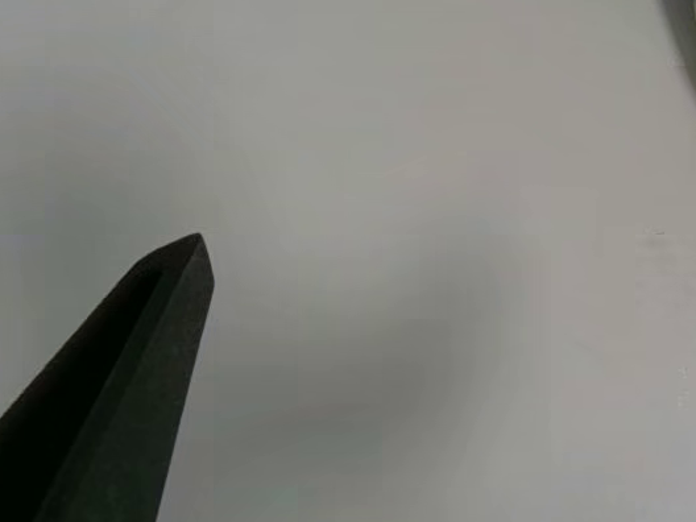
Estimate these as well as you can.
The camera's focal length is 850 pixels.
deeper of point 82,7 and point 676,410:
point 82,7
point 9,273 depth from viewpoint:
271 mm
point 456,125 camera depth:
258 mm
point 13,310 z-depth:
269 mm
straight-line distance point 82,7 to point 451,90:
119 mm
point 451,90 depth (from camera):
261 mm
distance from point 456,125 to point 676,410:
107 mm
